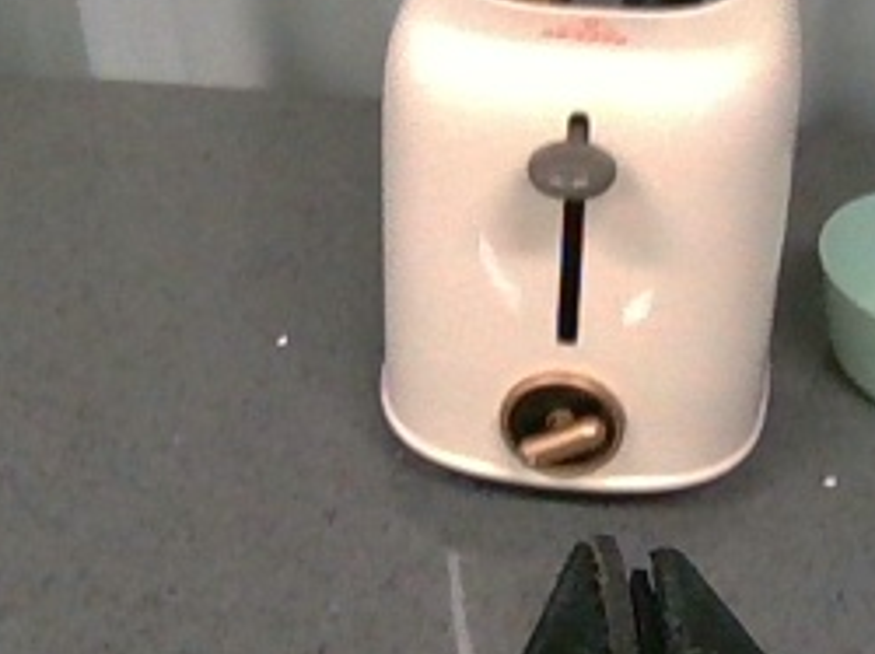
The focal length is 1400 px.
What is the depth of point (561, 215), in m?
0.397
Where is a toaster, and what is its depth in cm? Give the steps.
Pixel: (589, 148)
Endpoints: (383, 174), (789, 174)
Span in pixels = 789 - 383 = 406 px
Physical span ≈ 12.0 cm
Depth = focal length * physical span / span in pixels = 1400 * 12.0 / 406 = 41.4 cm
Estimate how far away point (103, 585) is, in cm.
43.4
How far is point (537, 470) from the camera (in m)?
0.444
